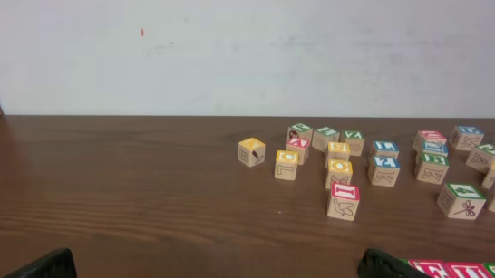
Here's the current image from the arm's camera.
Q1. Fingertips: closer than 45 cm to the cube seen at (344, 196)? Reply YES or NO.
A1. YES

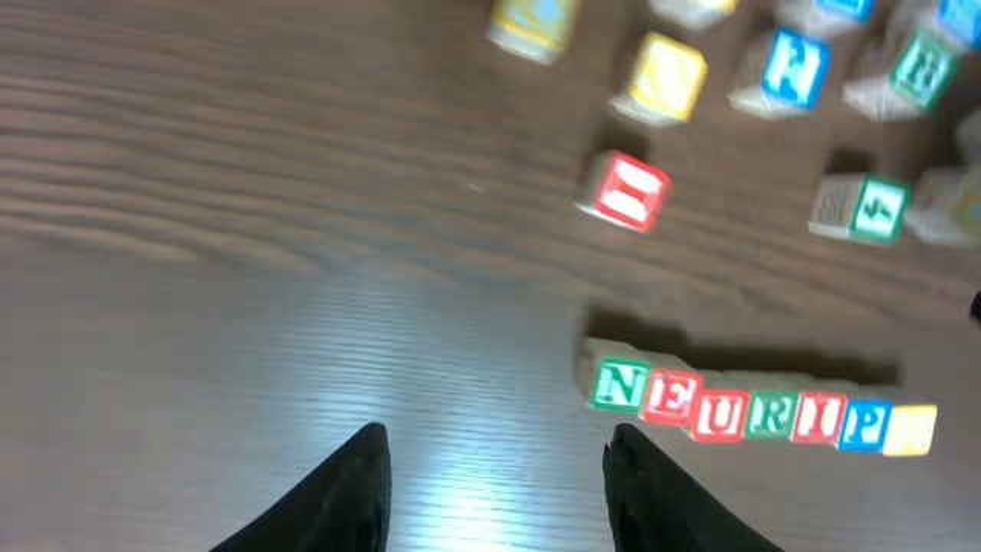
Q2. Fingertips: closer than 17 cm to the yellow cube seen at (914, 419)? Reply YES or NO.
A2. NO

